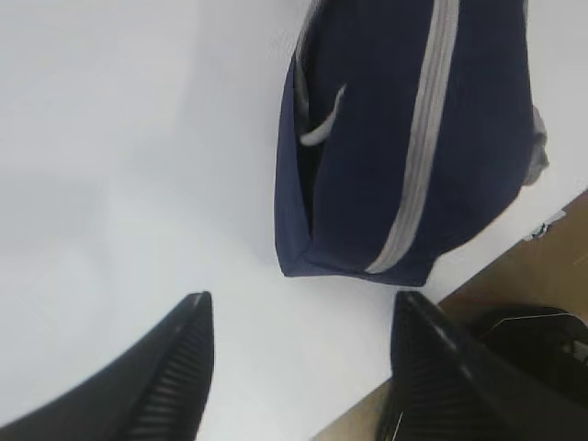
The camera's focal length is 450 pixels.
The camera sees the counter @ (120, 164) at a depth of 49.2cm.
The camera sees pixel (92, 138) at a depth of 50.2cm.
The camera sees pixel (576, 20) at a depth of 48.7cm.
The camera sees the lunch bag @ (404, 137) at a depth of 25.5cm.
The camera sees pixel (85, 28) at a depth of 53.4cm.
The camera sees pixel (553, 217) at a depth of 45.2cm.
